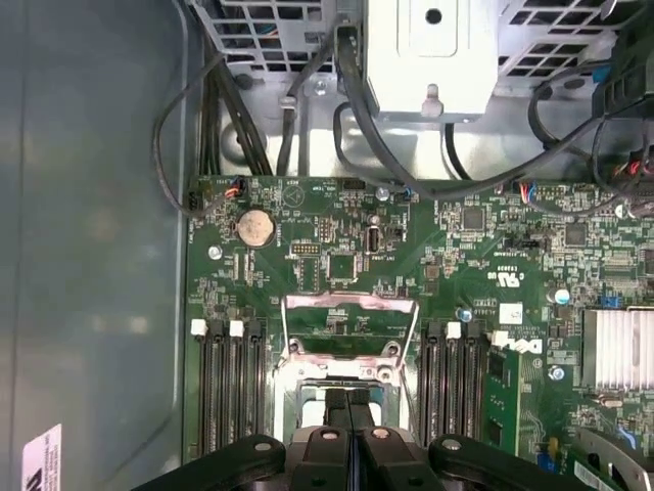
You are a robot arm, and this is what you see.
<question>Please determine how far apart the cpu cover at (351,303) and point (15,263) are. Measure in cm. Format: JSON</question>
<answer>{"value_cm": 15.1}</answer>
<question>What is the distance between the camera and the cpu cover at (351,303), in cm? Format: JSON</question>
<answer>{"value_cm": 21.9}</answer>
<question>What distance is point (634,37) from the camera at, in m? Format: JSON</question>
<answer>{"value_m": 0.170}</answer>
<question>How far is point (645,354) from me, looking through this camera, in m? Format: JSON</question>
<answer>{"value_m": 0.213}</answer>
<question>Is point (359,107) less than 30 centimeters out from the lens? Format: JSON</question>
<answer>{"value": true}</answer>
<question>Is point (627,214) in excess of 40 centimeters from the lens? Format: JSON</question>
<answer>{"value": false}</answer>
